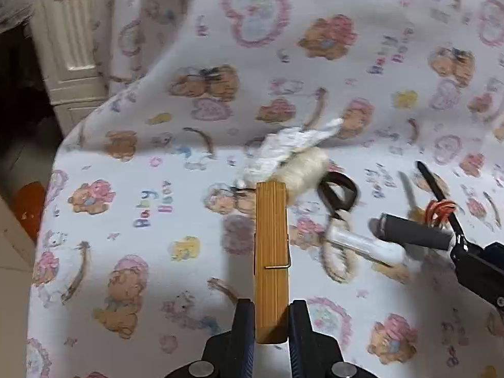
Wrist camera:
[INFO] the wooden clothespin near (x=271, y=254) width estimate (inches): 0.6
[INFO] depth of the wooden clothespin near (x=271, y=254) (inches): 5.1
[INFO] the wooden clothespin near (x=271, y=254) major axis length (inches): 2.8
